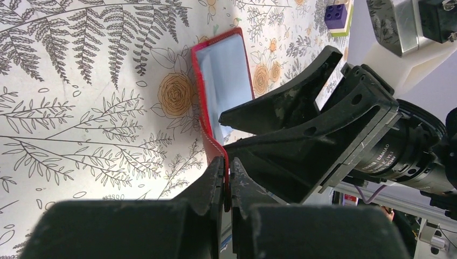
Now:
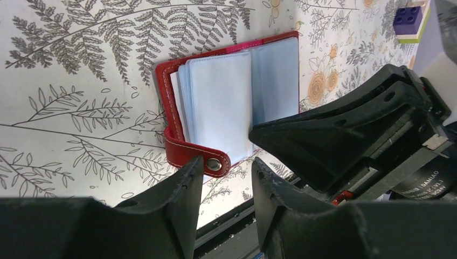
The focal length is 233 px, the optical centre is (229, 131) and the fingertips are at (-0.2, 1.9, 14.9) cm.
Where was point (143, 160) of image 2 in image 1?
[93, 157]
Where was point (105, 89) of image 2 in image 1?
[43, 89]
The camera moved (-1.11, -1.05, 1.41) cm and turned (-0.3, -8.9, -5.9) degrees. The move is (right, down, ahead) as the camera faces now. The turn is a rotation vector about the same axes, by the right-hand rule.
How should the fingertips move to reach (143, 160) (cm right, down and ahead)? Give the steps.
Same point in image 1: (93, 157)
Lens distortion: small
With the camera's turn undone = (93, 157) rotated by (0.3, 8.9, 5.9) degrees = (136, 143)
Disparity in y = 143 - 160 = -17 px
Pixels from centre = 143 - 131 = 12 px
Depth = (focal length * move down - pixels from centre * move ahead) / disparity = (233 * (-1.05) - 12 * 1.41) / (-17) = (-244.65 - 16.92) / (-17) = -261.57 / (-17) = 15.4 cm
Right of the camera = (x - centre x) * depth / focal length = (143 - 229) * 15.4 / 233 = -5.7 cm
Down from the camera = (y - centre y) * depth / focal length = (160 - 131) * 15.4 / 233 = 1.9 cm
Offset = (right, down, depth) - fingertips = (-5.7, 1.9, 15.4) - (-0.2, 1.9, 14.9) = (-5.5, 0.0, 0.5) cm
Would the fingertips close on that exact spot? no
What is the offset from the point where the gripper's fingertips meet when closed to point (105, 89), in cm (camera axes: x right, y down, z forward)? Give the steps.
Same point in image 1: (43, 89)
Lens distortion: small
With the camera's turn undone = (43, 89) rotated by (0.3, 8.9, 5.9) degrees = (101, 77)
Disparity in y = 77 - 89 = -12 px
Pixels from centre = 77 - 131 = -54 px
Depth = (focal length * move down - pixels from centre * move ahead) / disparity = (233 * (-1.05) - (-54) * 1.41) / (-12) = (-244.65 - (-76.14)) / (-12) = -168.51 / (-12) = 14.0 cm
Right of the camera = (x - centre x) * depth / focal length = (105 - 229) * 14.0 / 233 = -7.5 cm
Down from the camera = (y - centre y) * depth / focal length = (89 - 131) * 14.0 / 233 = -2.5 cm
Offset = (right, down, depth) - fingertips = (-7.5, -2.5, 14.0) - (-0.2, 1.9, 14.9) = (-7.3, -4.4, -0.9) cm
Would the fingertips close on that exact spot? no
